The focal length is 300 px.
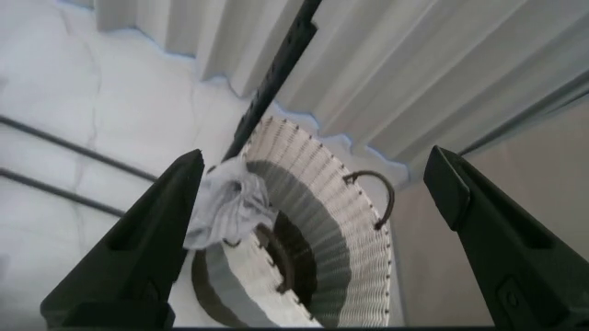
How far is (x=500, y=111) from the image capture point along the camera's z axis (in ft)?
4.09

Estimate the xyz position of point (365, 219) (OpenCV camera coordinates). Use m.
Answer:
(0.182, 0.134, 0.722)

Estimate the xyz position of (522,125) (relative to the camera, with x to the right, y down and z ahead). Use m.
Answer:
(0.896, -0.150, 1.131)

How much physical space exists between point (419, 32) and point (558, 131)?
0.56 metres

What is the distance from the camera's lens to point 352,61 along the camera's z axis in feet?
3.83

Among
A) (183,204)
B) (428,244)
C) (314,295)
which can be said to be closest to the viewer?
(183,204)

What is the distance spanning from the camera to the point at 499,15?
941 millimetres

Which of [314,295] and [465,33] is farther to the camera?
[465,33]

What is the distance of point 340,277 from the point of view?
0.77 metres

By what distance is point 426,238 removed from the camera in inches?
46.49

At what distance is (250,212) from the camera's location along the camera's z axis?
19.12 inches

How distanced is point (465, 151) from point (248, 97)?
1.03m

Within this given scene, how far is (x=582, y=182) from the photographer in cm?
83.2

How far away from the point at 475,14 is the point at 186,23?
102.2 centimetres

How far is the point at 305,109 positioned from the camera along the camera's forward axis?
1.39 metres

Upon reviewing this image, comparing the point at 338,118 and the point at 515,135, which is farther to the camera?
the point at 338,118

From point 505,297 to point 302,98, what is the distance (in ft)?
4.13

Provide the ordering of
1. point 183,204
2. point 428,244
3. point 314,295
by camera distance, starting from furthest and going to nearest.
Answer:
point 428,244 → point 314,295 → point 183,204

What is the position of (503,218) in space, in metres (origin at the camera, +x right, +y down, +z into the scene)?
(0.094, 0.024, 0.129)

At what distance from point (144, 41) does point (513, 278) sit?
1.41m

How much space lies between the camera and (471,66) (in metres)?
1.11

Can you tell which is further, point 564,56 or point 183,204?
point 564,56

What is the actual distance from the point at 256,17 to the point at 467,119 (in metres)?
1.01
